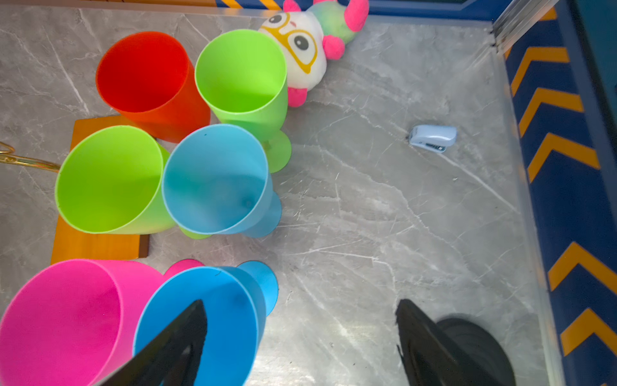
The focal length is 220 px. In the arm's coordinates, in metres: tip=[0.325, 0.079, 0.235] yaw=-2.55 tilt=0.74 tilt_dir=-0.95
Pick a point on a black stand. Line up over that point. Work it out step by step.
Black stand: at (487, 347)
Going straight down, the gripper lands at: (303, 270)
Gap right in the image ≈ 0.227 m
Gap up in the image ≈ -0.087 m
Image right, in the arm's axes = (cos(yaw), sin(yaw)) = (cos(-2.55), sin(-2.55)) = (-0.830, -0.558)
Image up, in the arm's axes = (-sin(yaw), cos(yaw)) = (0.558, -0.830)
Move = gap right × image right + gap up × image up = 0.227 × (-0.830, -0.558) + (-0.087) × (0.558, -0.830) = (-0.237, -0.054) m
New position = tip + move = (0.325, 0.079) + (-0.237, -0.054) = (0.088, 0.025) m
Distance to move = √((-0.237)² + (-0.054)²) = 0.243 m
Lined up before the move (within 0.02 m)? 0.243 ≥ 0.02, so no
